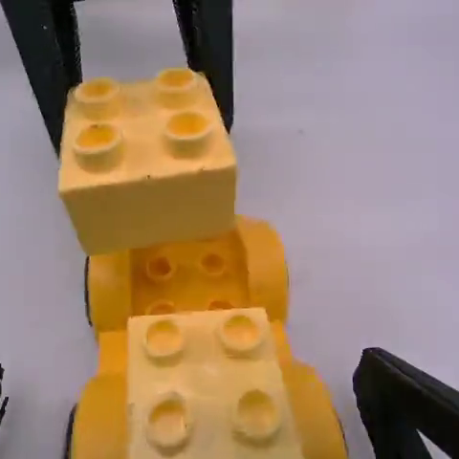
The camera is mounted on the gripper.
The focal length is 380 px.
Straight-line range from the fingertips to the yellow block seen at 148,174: 2 inches.
